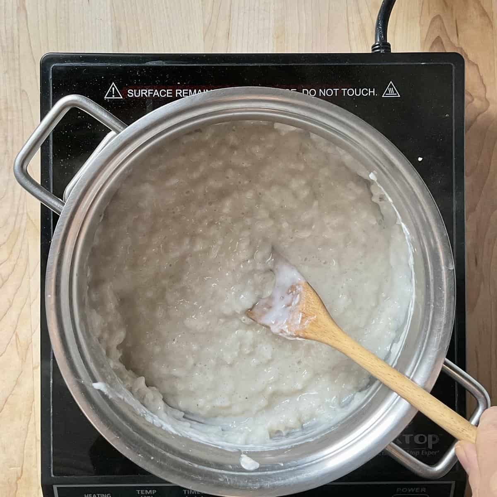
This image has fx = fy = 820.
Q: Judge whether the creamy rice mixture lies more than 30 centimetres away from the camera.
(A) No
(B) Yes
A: (B)
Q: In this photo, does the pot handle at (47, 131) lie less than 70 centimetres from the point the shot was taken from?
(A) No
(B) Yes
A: (B)
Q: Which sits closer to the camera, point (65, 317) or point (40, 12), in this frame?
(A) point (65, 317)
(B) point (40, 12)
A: (A)
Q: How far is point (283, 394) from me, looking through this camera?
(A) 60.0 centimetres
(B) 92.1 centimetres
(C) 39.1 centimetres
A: (A)
